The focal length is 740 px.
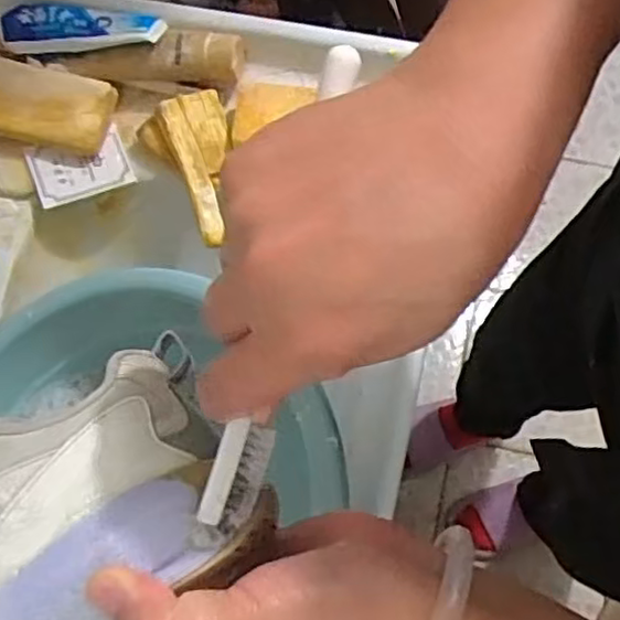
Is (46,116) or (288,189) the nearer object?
(288,189)

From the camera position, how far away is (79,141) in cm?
62.4

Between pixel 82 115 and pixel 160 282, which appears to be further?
pixel 82 115

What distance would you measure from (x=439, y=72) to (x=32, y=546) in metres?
0.208

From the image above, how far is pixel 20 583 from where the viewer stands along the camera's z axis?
0.257 m

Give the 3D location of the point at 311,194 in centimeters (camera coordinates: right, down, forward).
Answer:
(0.1, -3.2, 20.7)

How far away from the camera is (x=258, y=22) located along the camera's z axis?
62.9 cm

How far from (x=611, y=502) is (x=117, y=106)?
0.579 meters

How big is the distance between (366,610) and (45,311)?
1.296ft

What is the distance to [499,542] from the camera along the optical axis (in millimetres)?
1218

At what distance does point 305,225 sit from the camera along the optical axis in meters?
0.203

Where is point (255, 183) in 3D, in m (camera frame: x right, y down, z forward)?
(-0.015, -0.036, 0.212)

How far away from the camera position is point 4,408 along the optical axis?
59.1cm

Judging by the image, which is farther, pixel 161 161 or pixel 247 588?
pixel 161 161

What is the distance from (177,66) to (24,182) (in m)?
0.162

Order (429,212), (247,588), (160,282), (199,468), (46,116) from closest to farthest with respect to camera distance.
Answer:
(429,212), (247,588), (199,468), (160,282), (46,116)

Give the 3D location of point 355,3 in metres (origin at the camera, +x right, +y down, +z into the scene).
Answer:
(0.095, -0.629, 1.534)

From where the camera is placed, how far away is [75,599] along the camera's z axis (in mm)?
251

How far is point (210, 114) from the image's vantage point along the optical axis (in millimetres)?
629

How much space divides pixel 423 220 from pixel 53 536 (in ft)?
0.555

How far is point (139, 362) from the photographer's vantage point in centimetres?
29.9

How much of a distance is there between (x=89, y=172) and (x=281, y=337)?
48.1 cm

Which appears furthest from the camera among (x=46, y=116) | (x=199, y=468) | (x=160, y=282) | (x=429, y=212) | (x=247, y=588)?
(x=46, y=116)
